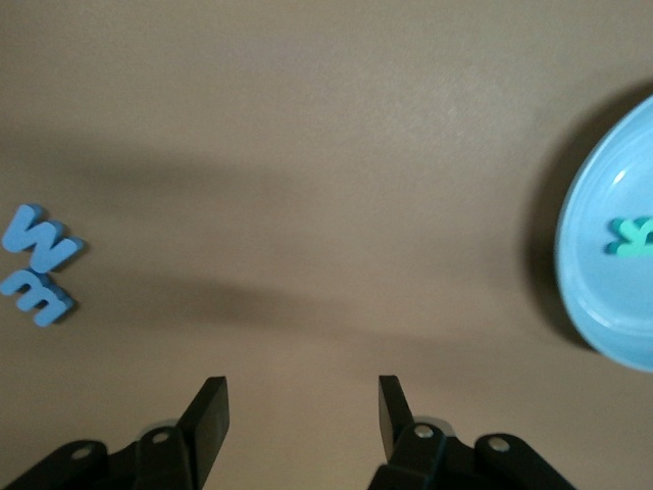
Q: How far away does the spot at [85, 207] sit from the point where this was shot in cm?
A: 24.1
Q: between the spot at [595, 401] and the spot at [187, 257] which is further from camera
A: spot at [595, 401]
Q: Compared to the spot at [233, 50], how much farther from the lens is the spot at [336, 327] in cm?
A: 4.9
